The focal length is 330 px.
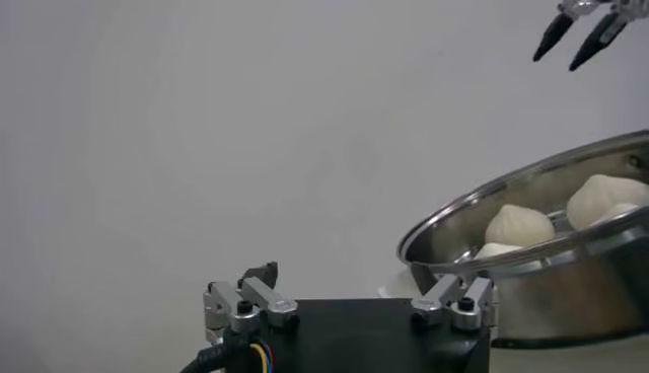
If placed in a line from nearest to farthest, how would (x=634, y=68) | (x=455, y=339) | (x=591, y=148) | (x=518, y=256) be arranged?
1. (x=455, y=339)
2. (x=518, y=256)
3. (x=591, y=148)
4. (x=634, y=68)

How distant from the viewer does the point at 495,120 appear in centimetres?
66.5

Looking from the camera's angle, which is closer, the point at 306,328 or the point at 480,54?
the point at 306,328

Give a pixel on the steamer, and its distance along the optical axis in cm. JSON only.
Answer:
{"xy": [569, 294], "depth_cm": 21.5}

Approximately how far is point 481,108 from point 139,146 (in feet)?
2.254

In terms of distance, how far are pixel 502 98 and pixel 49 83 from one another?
0.904 metres

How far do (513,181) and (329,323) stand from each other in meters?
0.408

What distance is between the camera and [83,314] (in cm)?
66.0

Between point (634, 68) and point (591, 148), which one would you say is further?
point (634, 68)

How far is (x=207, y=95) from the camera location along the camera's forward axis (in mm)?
659

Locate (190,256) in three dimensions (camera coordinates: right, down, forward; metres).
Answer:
(-0.274, 0.134, 0.662)

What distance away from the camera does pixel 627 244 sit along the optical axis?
20.2 cm

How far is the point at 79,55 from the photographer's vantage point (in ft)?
2.140

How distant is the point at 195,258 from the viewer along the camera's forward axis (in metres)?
0.662

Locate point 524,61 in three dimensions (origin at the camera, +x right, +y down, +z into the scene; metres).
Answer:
(0.396, -0.257, 0.663)

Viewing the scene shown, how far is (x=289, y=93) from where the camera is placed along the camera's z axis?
0.661 meters

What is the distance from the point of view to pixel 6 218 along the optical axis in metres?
0.658

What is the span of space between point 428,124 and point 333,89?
0.202 metres
